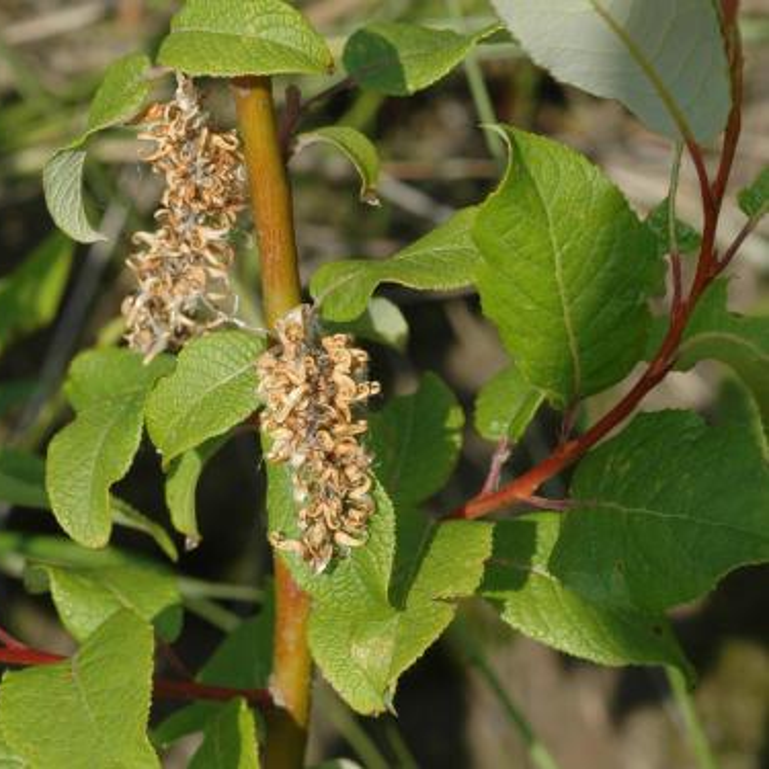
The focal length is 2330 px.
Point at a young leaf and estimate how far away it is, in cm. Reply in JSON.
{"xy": [564, 269], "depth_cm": 32.4}
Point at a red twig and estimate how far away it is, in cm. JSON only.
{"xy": [675, 322], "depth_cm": 32.9}
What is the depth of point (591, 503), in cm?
35.4
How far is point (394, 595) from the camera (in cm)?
34.5
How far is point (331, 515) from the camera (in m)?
0.33
